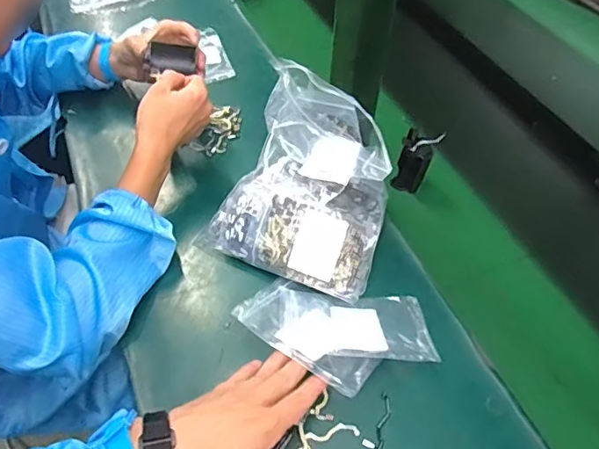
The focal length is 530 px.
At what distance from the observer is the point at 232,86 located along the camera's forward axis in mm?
830

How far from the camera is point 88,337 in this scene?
20.60 inches

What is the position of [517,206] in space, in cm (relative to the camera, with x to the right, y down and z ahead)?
(32.6, -2.7, 81.0)

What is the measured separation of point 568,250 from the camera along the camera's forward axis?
74.5 centimetres

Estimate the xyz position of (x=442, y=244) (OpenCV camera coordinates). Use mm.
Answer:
(173, 24, 657)

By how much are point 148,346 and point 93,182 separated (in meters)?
0.260

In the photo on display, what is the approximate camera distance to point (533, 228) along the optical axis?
788 mm

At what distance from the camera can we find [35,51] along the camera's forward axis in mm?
768

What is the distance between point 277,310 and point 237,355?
62 millimetres

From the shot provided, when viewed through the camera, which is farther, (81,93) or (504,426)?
(81,93)

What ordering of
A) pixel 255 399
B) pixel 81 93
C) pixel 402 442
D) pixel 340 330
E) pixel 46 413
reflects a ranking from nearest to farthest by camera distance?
1. pixel 255 399
2. pixel 402 442
3. pixel 340 330
4. pixel 46 413
5. pixel 81 93

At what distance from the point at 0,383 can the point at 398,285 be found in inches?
21.16

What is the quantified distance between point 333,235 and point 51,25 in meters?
0.704

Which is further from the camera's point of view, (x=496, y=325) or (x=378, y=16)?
(x=496, y=325)

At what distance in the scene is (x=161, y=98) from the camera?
2.000 ft

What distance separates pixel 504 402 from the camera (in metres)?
0.523

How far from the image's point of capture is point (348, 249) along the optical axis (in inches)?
22.96

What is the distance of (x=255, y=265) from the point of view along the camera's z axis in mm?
606

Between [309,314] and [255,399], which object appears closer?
[255,399]

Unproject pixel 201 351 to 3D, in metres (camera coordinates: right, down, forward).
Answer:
(-0.105, 0.132, 0.550)

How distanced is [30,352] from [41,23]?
2.291ft

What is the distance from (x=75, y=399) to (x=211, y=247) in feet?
1.045

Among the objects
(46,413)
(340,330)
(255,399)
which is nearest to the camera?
(255,399)
